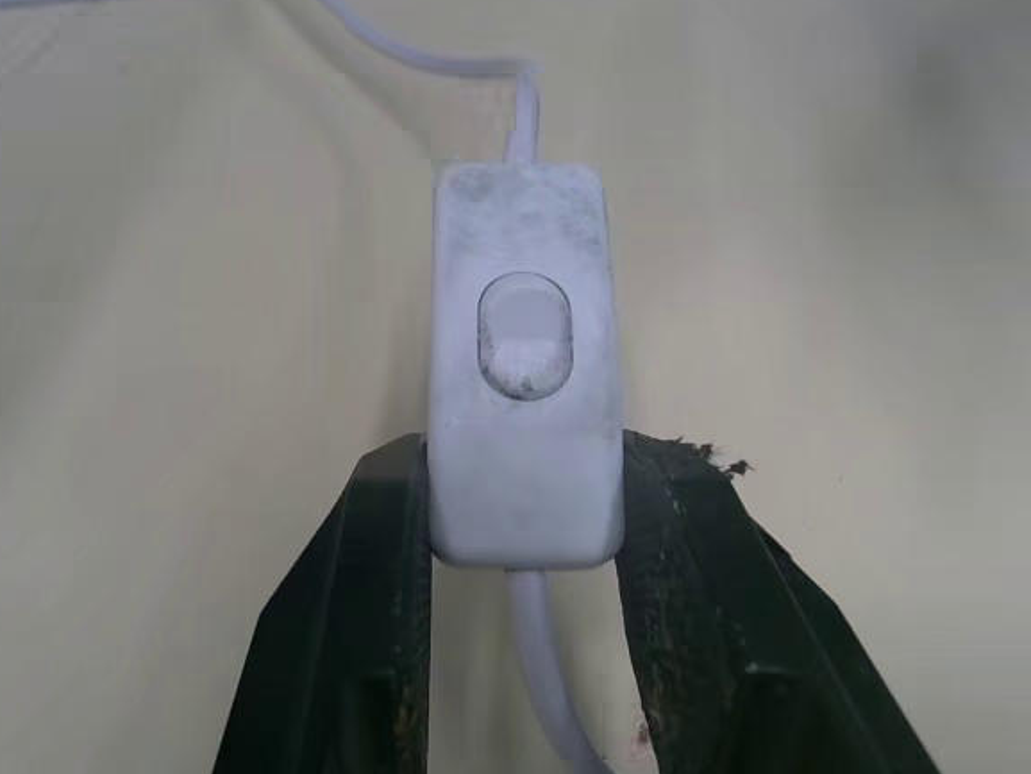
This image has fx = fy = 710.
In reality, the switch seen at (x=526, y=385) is 0.011 metres wide.
